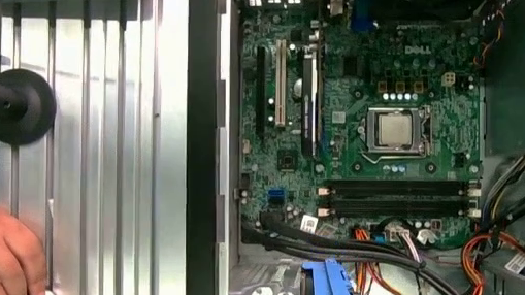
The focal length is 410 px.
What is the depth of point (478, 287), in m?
0.35
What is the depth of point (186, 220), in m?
0.27
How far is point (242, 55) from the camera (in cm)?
42.0
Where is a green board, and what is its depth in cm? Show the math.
Pixel: (394, 68)
Edges: (241, 118), (479, 118)
Size in the image = 479 - 241 = 238 px
True size ≈ 24.2 cm
Depth = focal length × true size / size in the image = 410 × 24.2 / 238 = 41.7 cm
